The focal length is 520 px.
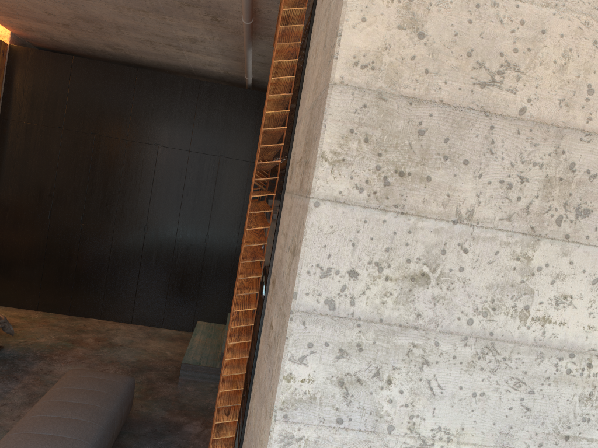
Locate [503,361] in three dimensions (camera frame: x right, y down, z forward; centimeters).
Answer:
(38, 25, 95)

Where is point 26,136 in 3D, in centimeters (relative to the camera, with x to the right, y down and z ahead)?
(-314, -101, 598)

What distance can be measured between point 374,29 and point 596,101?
0.42m

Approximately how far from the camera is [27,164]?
6.00m

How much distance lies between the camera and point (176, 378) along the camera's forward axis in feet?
15.9

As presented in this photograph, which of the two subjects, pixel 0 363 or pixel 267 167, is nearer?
pixel 267 167

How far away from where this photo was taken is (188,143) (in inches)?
242

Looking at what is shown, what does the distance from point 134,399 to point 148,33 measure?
3340 mm

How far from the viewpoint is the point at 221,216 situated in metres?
6.25

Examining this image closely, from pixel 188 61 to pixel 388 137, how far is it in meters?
5.44

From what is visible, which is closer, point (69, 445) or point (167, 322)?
point (69, 445)

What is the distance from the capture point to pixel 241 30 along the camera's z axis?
4.34 metres

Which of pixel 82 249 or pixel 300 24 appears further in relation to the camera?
pixel 82 249

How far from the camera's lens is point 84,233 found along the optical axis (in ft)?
20.1

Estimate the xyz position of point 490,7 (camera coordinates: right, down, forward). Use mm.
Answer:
(333, -377, 899)

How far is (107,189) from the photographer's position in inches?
240

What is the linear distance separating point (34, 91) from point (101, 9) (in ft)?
6.83

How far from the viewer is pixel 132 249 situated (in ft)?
20.3

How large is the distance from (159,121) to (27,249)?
2.16 m

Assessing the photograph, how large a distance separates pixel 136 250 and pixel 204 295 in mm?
971

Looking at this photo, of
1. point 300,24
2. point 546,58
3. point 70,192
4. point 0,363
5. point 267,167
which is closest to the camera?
point 546,58

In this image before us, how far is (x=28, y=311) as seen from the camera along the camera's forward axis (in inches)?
240

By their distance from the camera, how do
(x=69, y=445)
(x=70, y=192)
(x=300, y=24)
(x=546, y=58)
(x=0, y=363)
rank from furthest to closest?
(x=70, y=192), (x=0, y=363), (x=69, y=445), (x=300, y=24), (x=546, y=58)
